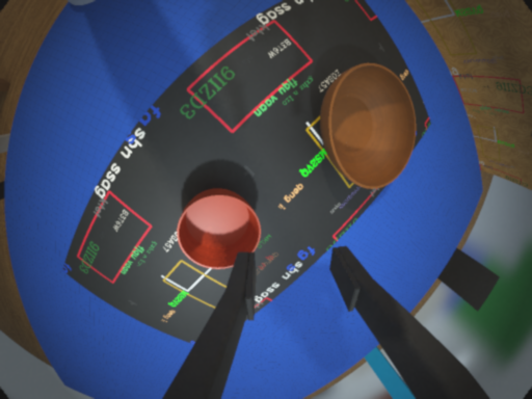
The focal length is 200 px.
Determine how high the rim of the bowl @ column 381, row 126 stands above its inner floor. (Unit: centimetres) 4 cm
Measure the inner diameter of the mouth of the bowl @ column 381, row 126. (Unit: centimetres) 12 cm
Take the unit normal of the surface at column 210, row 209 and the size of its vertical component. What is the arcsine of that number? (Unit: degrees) 90 deg
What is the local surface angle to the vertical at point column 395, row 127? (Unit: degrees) 32 deg
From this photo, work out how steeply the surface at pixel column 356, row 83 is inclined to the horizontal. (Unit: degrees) 46 deg
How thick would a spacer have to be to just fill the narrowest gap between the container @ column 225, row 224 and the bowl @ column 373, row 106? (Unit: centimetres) 8 cm
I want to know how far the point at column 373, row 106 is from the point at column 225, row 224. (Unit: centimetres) 21 cm
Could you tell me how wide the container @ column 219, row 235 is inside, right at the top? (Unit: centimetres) 7 cm
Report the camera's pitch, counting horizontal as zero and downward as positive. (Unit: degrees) 65 deg
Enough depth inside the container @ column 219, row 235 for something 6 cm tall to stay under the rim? no
